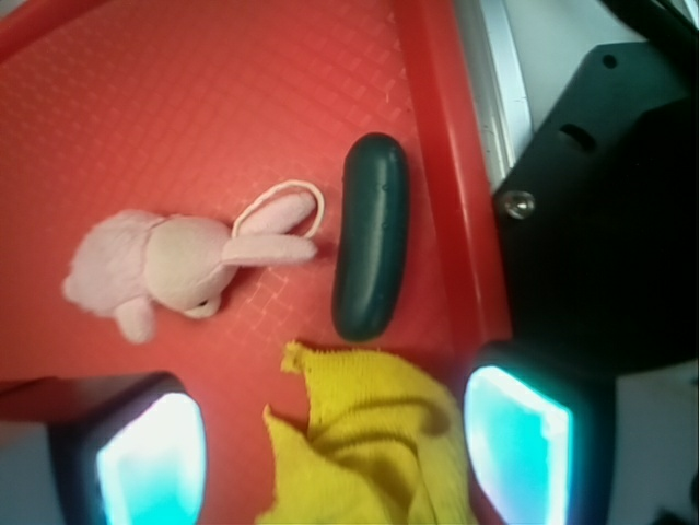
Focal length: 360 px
**Question:** The surface at (488, 220) closer than 27cm to the lens? Return a boolean.
**Answer:** True

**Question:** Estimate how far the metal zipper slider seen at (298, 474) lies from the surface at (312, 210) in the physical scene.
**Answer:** The camera can't see the metal zipper slider from here.

**Question:** Give the depth of the bunny seen at (163, 269) relative to the camera.
**Answer:** 12.5cm.

**Question:** Check: the cloth nearer than 31cm to camera? Return a boolean.
**Answer:** True

